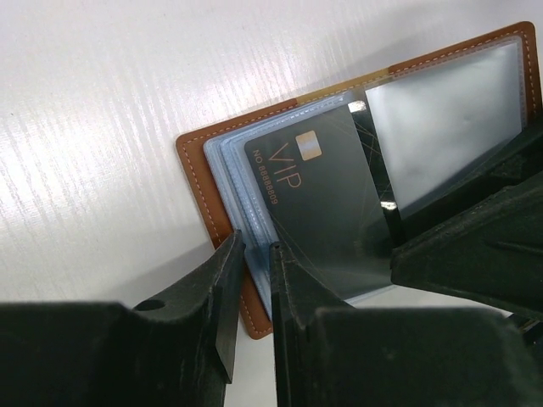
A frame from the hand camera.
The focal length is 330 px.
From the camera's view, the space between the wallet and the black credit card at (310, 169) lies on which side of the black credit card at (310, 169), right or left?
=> Right
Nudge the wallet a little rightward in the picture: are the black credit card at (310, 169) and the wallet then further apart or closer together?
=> Further apart
